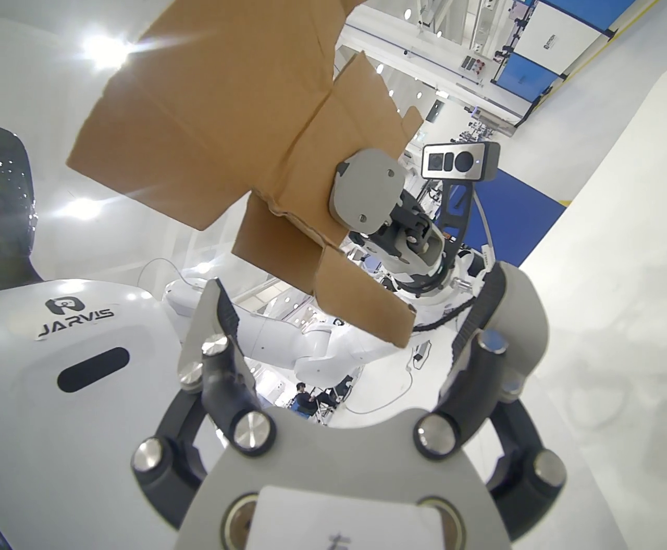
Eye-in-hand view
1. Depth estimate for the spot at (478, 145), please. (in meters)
approx. 0.221 meters
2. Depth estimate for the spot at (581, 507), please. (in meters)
approx. 0.200 meters
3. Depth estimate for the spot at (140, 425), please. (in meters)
approx. 0.248 meters
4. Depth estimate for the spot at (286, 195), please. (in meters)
approx. 0.140 meters
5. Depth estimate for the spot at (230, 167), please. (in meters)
approx. 0.114 meters
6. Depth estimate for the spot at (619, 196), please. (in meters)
approx. 0.401 meters
